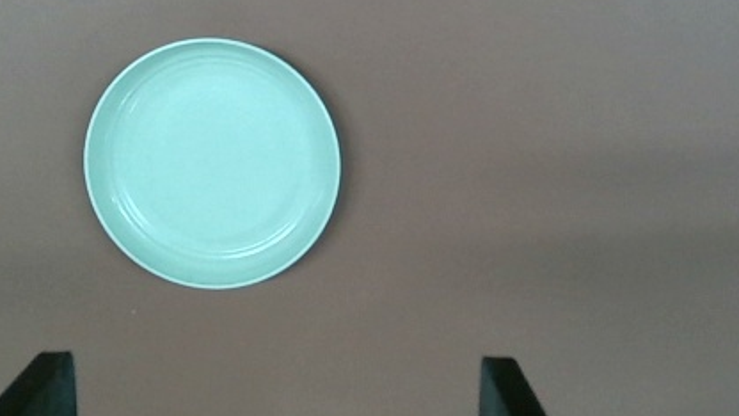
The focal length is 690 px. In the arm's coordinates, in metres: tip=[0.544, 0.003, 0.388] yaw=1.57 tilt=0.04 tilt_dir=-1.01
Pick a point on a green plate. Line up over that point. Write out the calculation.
Green plate: pixel (214, 162)
Where the gripper would land: (326, 134)
Gap right in the picture: about -0.091 m
Gap up in the picture: about -0.025 m
Picture right, in the arm's axes = (cos(yaw), sin(yaw)) = (cos(1.57), sin(1.57)) = (0.001, 1.000)
Picture up, in the arm's axes = (-sin(yaw), cos(yaw)) = (-1.000, 0.001)
Move = gap right * picture right + gap up * picture up = -0.091 * (0.001, 1.000) + (-0.025) * (-1.000, 0.001) = (0.025, -0.091) m
Target = tip + move = (0.544, 0.003) + (0.025, -0.091) = (0.569, -0.088) m
Length of the move = sqrt(0.025^2 + (-0.091)^2) = 0.094 m
Lined up before the move (within 0.02 m)? 0.094 >= 0.02, so no
